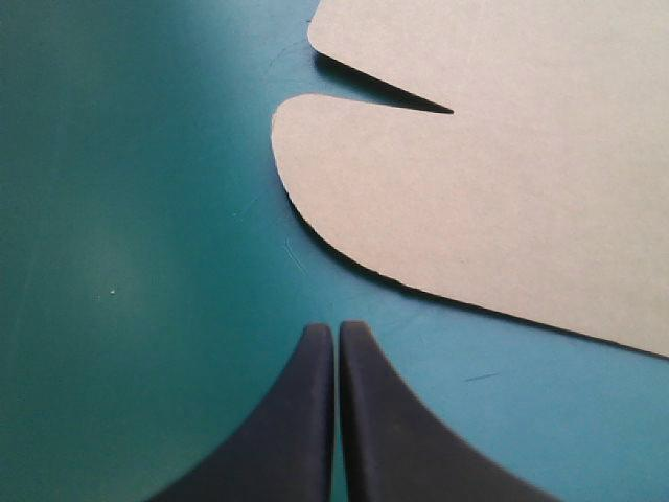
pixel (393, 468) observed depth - 65 mm
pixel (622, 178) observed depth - 250 mm
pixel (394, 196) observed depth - 263 mm
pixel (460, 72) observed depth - 294 mm
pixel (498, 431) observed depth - 208 mm
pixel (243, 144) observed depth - 291 mm
